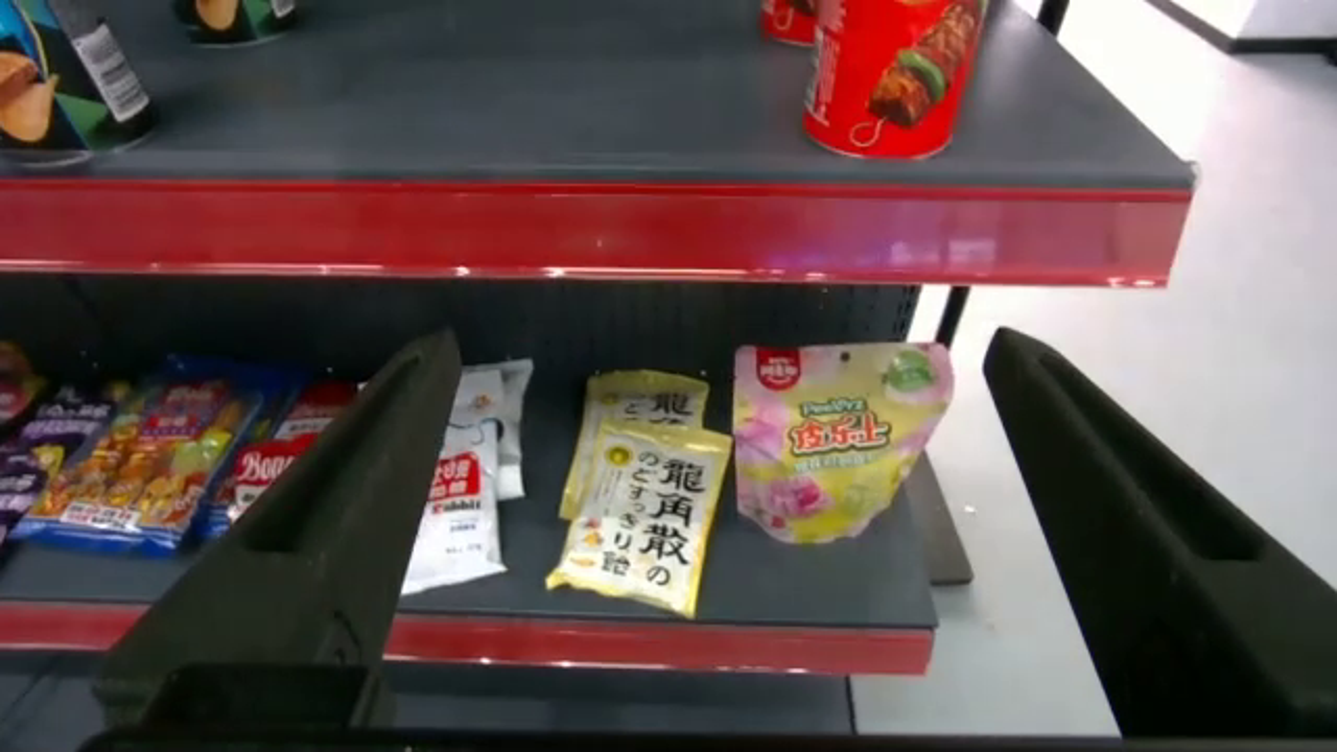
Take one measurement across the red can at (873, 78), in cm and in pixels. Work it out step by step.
Real size ≈ 6.0 cm
Opposite edges: (813, 78), (968, 78)
Size in pixels = 968 - 813 = 155 px
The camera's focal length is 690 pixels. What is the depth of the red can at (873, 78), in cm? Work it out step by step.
Distance from the camera = focal length × real size / size in pixels = 690 × 6.0 / 155 = 26.7 cm
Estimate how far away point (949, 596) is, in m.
1.20
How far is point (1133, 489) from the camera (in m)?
0.09
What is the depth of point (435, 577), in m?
0.62
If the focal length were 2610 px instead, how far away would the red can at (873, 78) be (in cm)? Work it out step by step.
Distance from the camera = focal length × real size / size in pixels = 2610 × 6.0 / 155 = 101.0 cm
